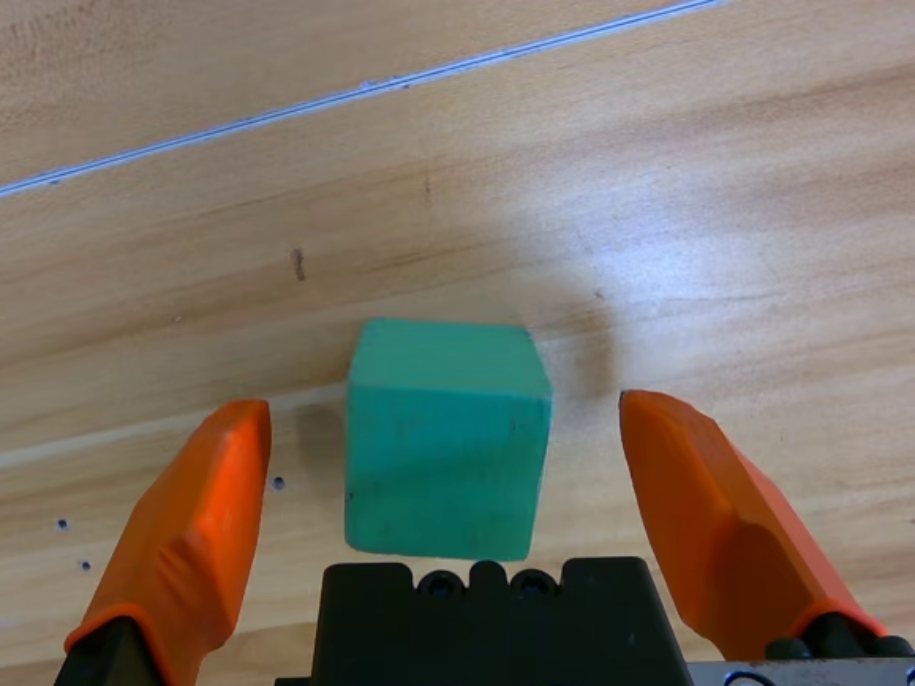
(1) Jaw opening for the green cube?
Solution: Roughly 0.040 m
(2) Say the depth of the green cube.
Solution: Roughly 0.122 m
